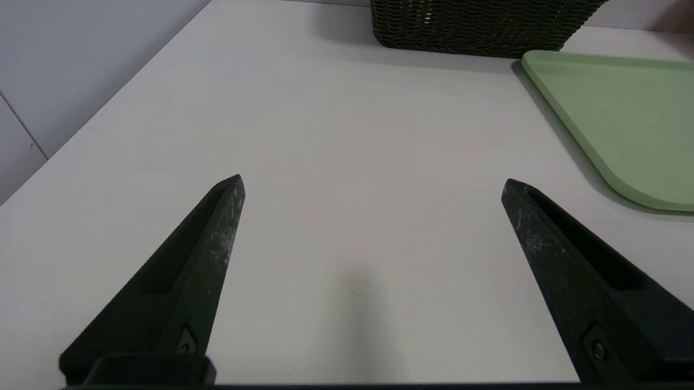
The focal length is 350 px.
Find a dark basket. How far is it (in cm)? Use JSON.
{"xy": [477, 27], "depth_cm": 40.6}
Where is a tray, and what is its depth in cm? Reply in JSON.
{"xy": [623, 108], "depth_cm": 36.3}
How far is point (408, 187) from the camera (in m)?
0.26
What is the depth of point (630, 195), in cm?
25.9
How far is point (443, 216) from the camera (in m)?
0.24
